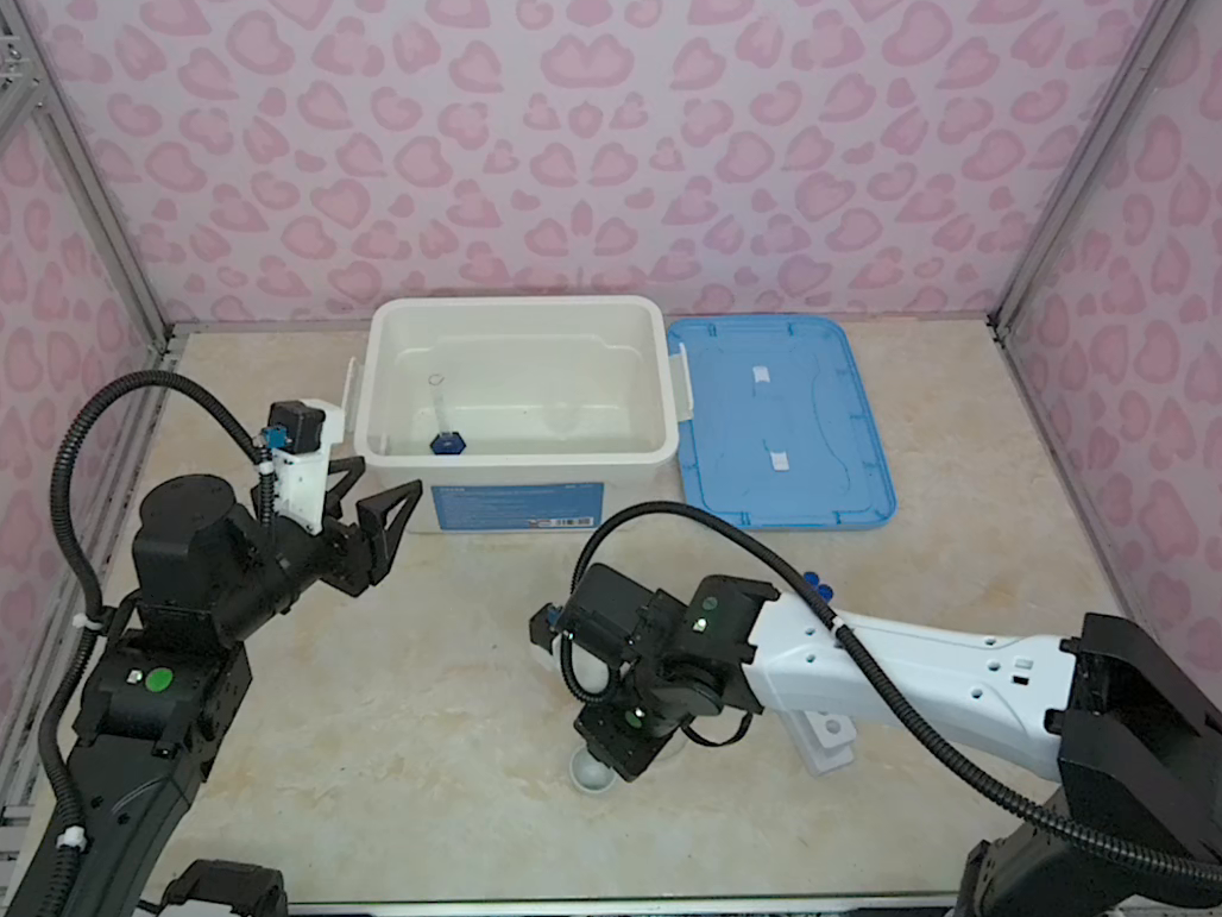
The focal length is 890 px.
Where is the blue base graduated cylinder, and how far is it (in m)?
(446, 443), 1.089 m
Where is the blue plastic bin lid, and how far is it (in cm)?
(781, 432), 110.6 cm
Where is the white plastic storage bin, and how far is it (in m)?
(523, 414), 1.125 m
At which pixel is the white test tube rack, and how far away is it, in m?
(827, 738), 0.826 m
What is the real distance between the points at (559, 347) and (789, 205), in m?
0.35
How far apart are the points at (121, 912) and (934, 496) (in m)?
0.91
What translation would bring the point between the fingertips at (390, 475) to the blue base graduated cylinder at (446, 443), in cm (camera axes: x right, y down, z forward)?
1.0, -0.9, 35.7
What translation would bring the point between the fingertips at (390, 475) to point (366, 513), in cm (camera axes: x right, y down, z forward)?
-0.3, 2.0, -8.6
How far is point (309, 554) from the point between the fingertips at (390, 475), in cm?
11.6
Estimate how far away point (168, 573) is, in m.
0.53
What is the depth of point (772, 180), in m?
1.09
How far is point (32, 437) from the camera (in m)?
0.99
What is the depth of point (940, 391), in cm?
115.5
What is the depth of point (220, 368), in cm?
119.0
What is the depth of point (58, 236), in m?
1.04
